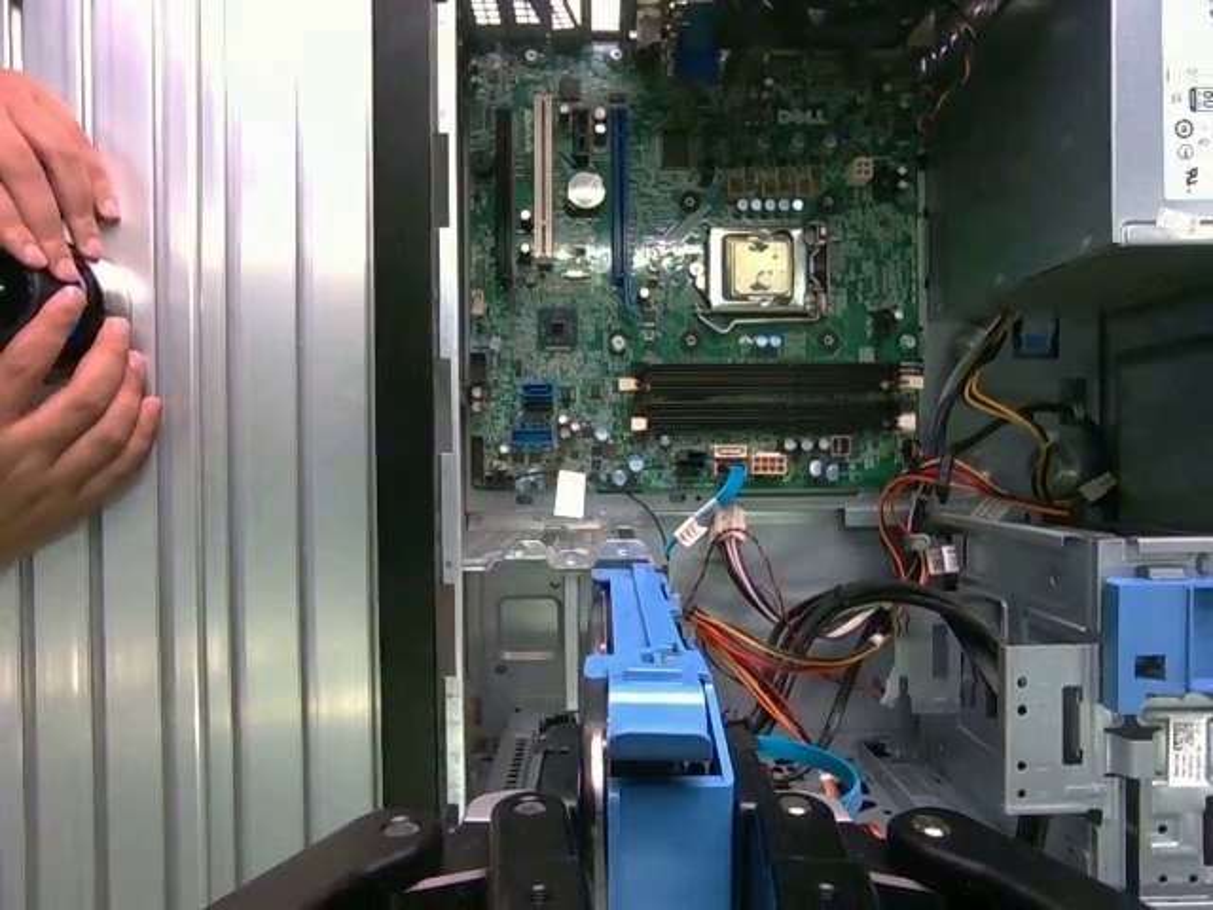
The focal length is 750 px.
Any idea how wide the motherboard is in mm? Digits only. -> 244
